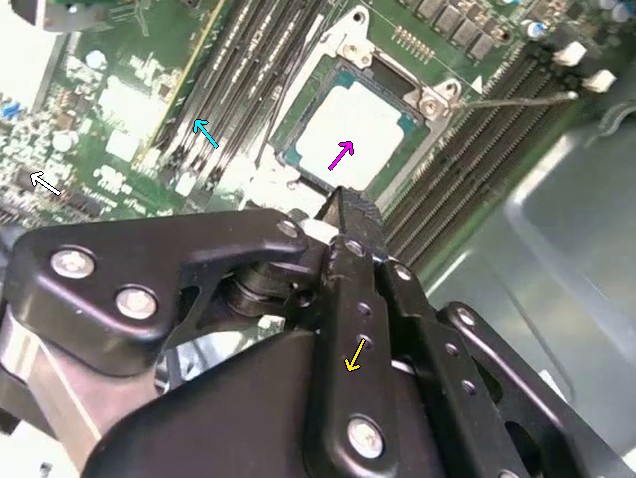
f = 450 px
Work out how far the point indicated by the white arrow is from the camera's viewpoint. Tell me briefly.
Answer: Estimated at 0.239 meters.
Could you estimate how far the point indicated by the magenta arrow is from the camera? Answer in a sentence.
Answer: The depth is 0.225 meters.
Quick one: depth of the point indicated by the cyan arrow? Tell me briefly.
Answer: 0.225 meters from the camera.
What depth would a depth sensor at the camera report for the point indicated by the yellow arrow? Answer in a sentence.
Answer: Its depth is about 0.076 meters.
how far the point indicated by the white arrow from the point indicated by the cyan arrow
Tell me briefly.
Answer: Around 0.096 meters, point to point.
